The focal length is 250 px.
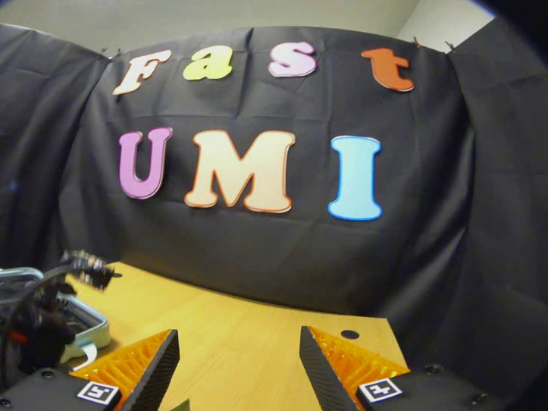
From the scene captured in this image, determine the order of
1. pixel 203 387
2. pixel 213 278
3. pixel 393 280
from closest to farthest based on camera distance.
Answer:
pixel 203 387 < pixel 393 280 < pixel 213 278

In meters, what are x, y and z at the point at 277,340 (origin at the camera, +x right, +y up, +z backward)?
(0.021, -0.385, -0.528)

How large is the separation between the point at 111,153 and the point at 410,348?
5.129 ft

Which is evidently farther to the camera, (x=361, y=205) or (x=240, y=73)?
(x=240, y=73)

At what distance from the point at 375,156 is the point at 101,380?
0.845 m

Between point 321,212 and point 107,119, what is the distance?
1073 millimetres

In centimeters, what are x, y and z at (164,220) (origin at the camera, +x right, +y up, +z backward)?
(-40.2, -5.7, -82.0)

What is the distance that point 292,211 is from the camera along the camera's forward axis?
764mm

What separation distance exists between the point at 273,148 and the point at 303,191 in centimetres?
19.4

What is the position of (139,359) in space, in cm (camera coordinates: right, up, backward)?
(-6.8, -9.1, -8.7)

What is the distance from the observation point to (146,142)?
84.0 cm

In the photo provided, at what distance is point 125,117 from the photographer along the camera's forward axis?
873 millimetres

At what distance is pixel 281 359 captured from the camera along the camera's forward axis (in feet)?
1.444

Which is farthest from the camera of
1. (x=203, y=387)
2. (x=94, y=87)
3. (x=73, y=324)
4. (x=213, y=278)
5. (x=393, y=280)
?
(x=94, y=87)

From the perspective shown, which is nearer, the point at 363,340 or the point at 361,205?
the point at 363,340

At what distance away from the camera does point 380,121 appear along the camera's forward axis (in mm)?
749

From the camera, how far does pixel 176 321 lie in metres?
0.539

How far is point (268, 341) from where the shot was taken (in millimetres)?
515

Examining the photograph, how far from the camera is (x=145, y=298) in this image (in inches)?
24.97

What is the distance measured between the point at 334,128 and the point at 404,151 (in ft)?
0.845

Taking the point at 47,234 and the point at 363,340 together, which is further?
the point at 47,234

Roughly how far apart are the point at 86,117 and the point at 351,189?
1.338 meters

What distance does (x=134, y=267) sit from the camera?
872 millimetres
